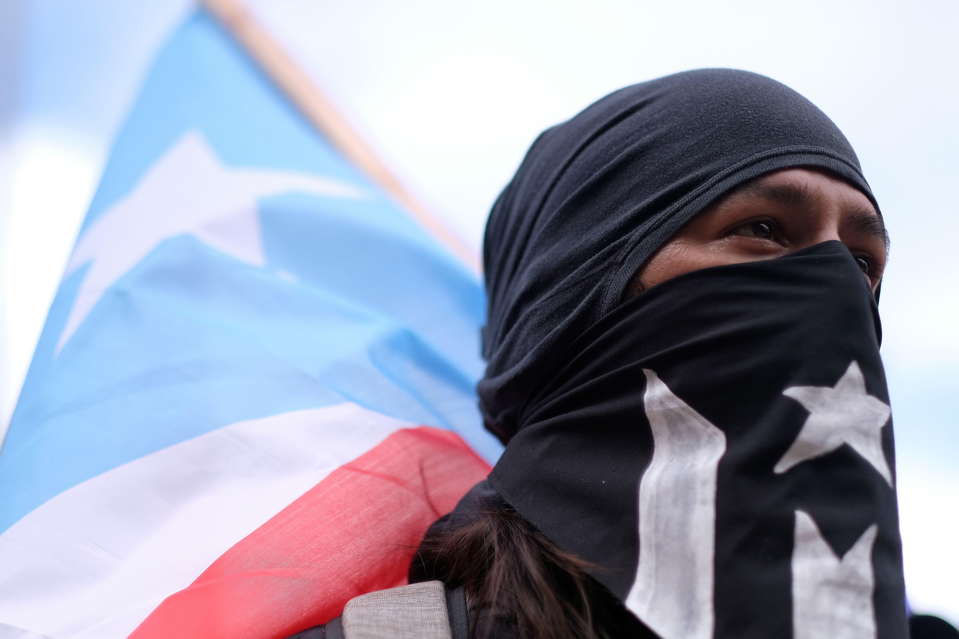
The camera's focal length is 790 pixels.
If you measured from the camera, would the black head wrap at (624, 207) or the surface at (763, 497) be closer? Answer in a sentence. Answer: Looking at the black head wrap at (624, 207) and the surface at (763, 497), what sits nearer the lens is the surface at (763, 497).
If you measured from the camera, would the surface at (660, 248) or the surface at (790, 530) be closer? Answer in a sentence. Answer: Looking at the surface at (660, 248) and the surface at (790, 530), what sits nearer the lens is the surface at (790, 530).
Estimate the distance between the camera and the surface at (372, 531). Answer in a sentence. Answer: Looking through the camera, the surface at (372, 531) is about 39.2 centimetres away.
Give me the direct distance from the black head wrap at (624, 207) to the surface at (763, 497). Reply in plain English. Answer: Straight-line distance, the black head wrap at (624, 207) to the surface at (763, 497): 16.0 centimetres.
